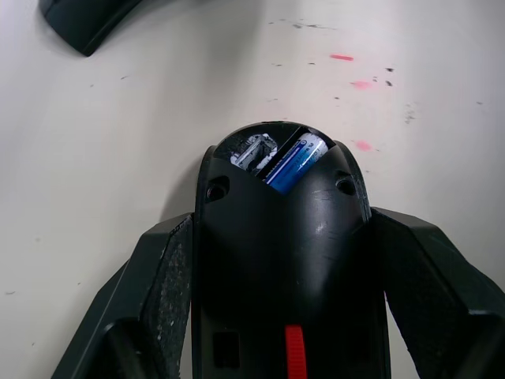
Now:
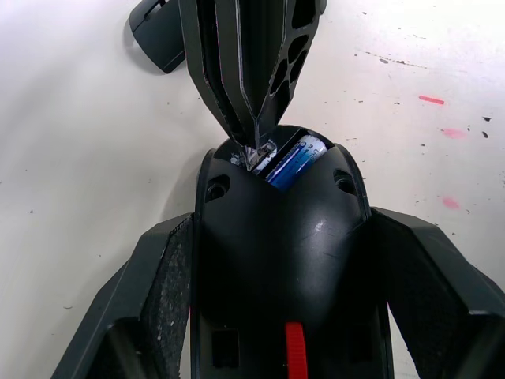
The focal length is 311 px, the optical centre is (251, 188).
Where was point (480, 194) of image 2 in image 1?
[388, 134]
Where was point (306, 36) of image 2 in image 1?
moved
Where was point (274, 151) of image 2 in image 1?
moved
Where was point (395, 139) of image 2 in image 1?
[312, 95]
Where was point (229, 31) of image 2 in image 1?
moved
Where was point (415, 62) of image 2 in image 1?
[325, 25]
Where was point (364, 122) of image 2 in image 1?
[283, 84]
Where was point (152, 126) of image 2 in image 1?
[79, 111]
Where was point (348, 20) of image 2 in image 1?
out of view
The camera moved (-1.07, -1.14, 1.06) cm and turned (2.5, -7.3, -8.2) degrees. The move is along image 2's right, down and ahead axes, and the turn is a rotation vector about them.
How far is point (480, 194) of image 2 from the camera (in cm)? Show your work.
In image 1: (388, 134)
Lens distortion: too large to triangulate
Estimated depth ≈ 13.1 cm
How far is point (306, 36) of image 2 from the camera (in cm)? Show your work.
In image 1: it moved, so can't triangulate
Estimated depth ≈ 8.0 cm
